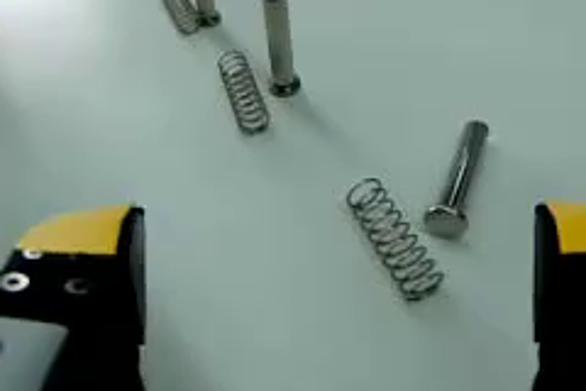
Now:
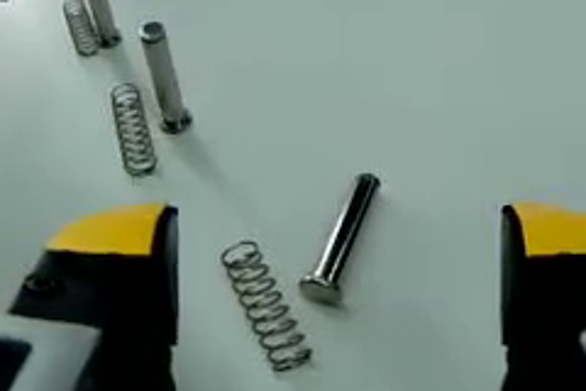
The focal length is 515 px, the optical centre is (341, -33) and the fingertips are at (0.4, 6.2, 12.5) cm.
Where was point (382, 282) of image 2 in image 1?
[490, 225]
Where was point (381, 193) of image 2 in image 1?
[489, 140]
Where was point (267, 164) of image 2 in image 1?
[377, 119]
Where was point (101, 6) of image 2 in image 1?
out of view
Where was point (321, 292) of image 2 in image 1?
[447, 223]
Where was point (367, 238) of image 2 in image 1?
[481, 179]
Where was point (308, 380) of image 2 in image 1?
[437, 310]
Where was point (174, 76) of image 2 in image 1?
[290, 37]
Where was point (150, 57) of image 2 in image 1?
[268, 17]
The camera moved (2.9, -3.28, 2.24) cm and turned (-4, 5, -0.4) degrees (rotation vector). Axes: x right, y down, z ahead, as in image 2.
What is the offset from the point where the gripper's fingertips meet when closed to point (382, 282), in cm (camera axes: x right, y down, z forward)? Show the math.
In image 1: (490, 225)
Lens distortion: too large to triangulate
Depth ≈ 16.8 cm
Right of the camera ≈ 1.5 cm
Down from the camera ≈ 11.9 cm
Offset = (right, down, depth) − fingertips = (1.5, 11.9, 16.8) − (0.4, 6.2, 12.5) = (1.1, 5.7, 4.3) cm
Between the fingers? no
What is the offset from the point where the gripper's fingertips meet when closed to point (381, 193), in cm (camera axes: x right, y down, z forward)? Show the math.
In image 1: (489, 140)
Lens distortion: large, but it has little effect on this depth
Without the rotation = (489, 140) rotated by (4, -5, 0.4) degrees = (438, 99)
Parallax in y = 99 − 193 = -94 px
Pixels from centre = 99 − (-33) = 132 px
Depth = (focal length × move down − pixels from centre × move ahead) ÷ parallax = (515 × (-3.28) − 132 × 2.24) ÷ (-94) = (-1689.2 − 295.68) ÷ (-94) = -1984.88 ÷ (-94) = 21.1 cm
Right of the camera ≈ 1.8 cm
Down from the camera ≈ 10.0 cm
Offset = (right, down, depth) − fingertips = (1.8, 10.0, 21.1) − (0.4, 6.2, 12.5) = (1.4, 3.8, 8.6) cm
Between the fingers? no
